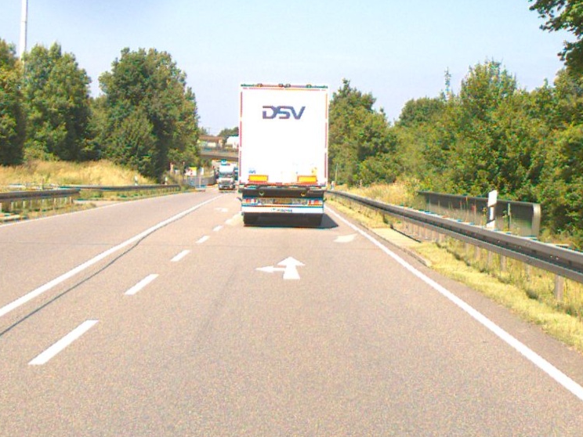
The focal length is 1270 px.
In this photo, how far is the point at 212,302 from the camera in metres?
14.8

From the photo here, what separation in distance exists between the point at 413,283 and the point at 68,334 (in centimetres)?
733

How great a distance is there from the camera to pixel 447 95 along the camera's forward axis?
2215 inches

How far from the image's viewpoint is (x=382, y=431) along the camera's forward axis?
758cm

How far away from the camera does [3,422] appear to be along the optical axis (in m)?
7.71

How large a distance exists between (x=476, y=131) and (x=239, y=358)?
35309 millimetres

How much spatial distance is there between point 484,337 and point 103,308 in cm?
444

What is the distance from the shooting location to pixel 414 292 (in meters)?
16.5

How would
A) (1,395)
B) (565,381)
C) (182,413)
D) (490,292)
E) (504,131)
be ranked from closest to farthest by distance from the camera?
1. (182,413)
2. (1,395)
3. (565,381)
4. (490,292)
5. (504,131)

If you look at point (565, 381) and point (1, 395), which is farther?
point (565, 381)

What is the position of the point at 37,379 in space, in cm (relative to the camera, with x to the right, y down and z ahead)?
(-185, 112, 932)

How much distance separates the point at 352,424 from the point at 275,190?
103 ft

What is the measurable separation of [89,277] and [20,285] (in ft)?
4.93

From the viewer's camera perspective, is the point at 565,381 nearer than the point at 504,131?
Yes

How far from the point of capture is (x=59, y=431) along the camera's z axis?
7.46 meters

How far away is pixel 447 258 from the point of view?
22.6 meters

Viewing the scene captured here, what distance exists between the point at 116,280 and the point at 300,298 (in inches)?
131

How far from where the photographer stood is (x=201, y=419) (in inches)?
312

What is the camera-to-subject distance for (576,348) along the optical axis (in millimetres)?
11161

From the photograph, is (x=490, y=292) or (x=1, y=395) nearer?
(x=1, y=395)

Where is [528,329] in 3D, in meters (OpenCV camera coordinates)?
(2.35, 1.05, 12.57)

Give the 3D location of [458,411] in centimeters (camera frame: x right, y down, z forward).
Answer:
(106, 117, 809)

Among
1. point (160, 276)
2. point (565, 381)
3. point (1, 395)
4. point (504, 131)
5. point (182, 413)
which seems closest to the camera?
point (182, 413)
